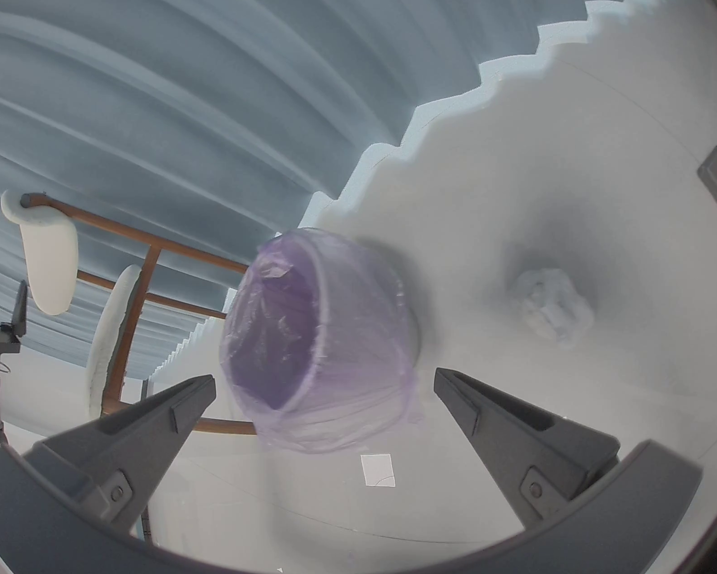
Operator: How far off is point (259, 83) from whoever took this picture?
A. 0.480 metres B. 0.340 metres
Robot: B
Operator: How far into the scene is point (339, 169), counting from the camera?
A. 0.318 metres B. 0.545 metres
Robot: B
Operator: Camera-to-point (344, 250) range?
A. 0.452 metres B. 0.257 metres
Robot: B
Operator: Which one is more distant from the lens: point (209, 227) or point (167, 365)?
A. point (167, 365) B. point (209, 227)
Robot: A
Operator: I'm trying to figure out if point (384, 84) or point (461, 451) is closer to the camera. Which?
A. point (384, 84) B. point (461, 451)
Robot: B
